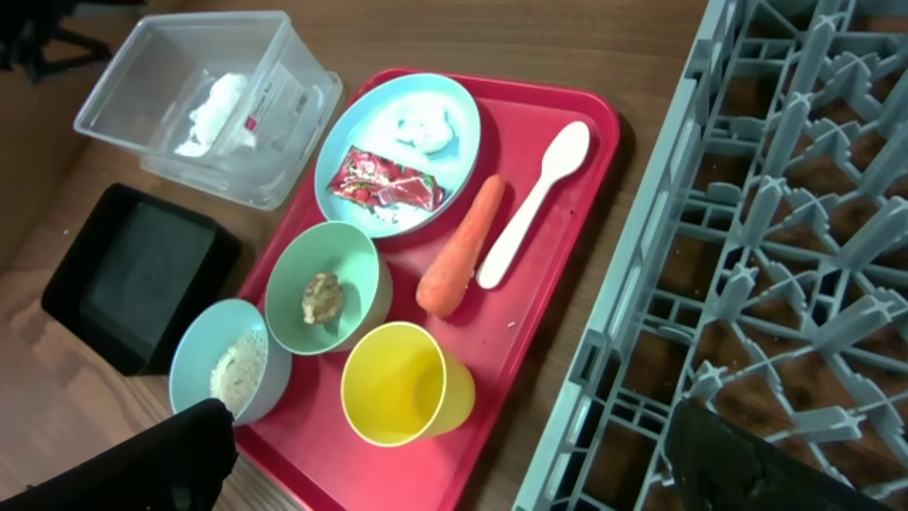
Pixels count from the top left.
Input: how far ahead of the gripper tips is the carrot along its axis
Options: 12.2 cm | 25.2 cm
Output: 25.2 cm
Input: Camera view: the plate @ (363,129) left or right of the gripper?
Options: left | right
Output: left
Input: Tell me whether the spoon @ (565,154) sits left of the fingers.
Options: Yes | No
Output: No
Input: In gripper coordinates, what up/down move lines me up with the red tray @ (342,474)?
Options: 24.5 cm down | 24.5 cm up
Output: 24.5 cm down
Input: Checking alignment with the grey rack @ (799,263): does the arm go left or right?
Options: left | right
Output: right
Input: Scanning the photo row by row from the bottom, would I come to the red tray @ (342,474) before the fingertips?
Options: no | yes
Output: yes
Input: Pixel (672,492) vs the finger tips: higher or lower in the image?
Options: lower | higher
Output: lower
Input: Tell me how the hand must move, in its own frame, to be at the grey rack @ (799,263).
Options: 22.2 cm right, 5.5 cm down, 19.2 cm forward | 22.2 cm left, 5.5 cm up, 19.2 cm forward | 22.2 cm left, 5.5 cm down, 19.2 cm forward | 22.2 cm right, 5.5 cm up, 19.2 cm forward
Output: 22.2 cm right, 5.5 cm down, 19.2 cm forward
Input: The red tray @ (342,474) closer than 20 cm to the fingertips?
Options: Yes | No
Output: No
